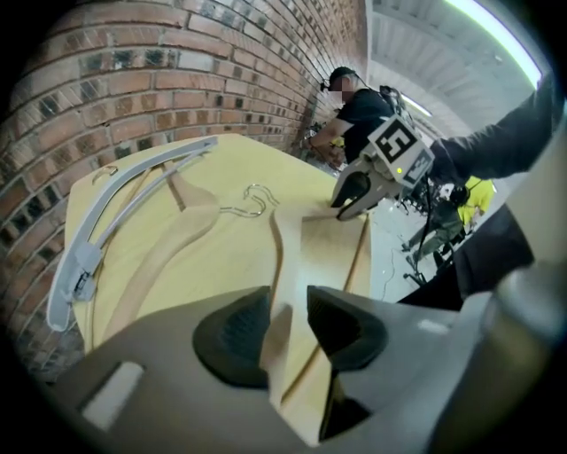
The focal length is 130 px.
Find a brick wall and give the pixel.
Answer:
(176,71)

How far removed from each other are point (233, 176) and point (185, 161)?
4.09 inches

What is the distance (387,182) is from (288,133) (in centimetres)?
97.1

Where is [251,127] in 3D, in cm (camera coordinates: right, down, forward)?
(-17.0, -48.2, 57.0)

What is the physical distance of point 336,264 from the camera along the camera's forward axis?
0.576 feet

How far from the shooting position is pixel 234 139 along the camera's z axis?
1.422ft

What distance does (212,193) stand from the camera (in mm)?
185

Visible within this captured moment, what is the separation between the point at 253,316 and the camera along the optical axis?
0.071 m

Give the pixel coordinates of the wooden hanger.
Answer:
(289, 256)

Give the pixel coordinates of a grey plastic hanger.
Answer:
[85, 265]

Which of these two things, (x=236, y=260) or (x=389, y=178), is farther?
(x=389, y=178)

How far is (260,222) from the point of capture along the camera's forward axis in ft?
0.619

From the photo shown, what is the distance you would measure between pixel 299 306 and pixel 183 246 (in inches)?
5.53

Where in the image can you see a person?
(364, 112)

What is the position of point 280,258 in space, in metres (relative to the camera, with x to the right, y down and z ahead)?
(-0.006, 0.042, 0.158)

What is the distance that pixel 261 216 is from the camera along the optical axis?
19.7 cm

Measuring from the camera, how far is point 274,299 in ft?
0.401

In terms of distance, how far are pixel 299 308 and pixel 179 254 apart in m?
0.139

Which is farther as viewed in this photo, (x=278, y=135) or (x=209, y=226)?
(x=278, y=135)

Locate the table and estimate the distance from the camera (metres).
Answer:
(236, 265), 0.135 metres

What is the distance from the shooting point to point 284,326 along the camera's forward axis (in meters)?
0.105

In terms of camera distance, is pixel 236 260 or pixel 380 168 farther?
pixel 380 168
